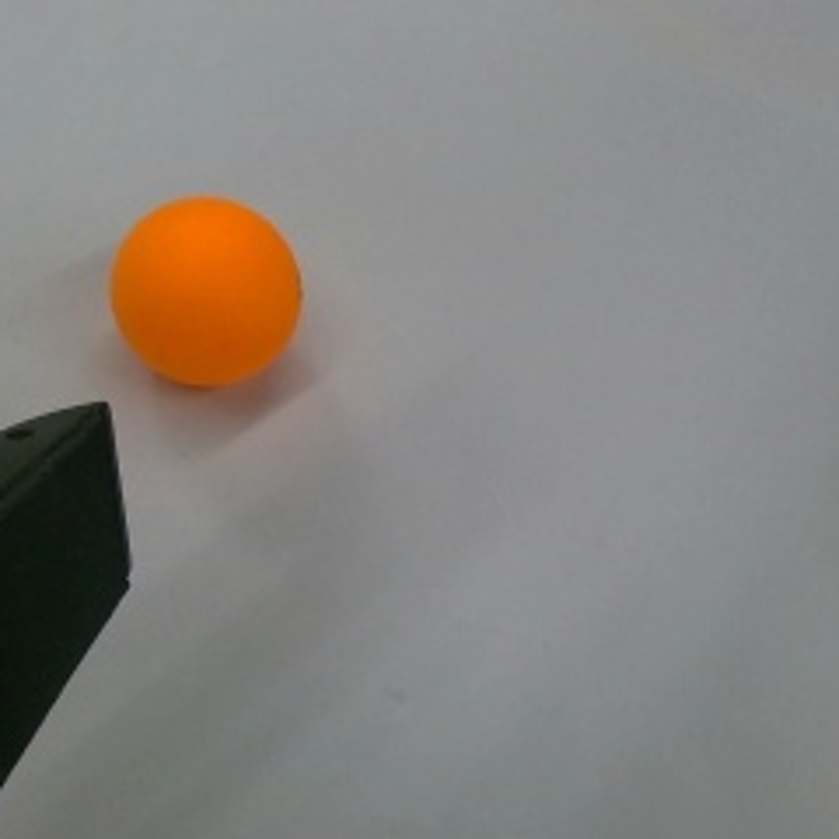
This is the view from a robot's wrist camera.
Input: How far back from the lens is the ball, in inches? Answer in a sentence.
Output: The z-distance from the camera to the ball is 6.0 in.
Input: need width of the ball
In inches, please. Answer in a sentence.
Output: The width across the ball works out to 1.5 in.
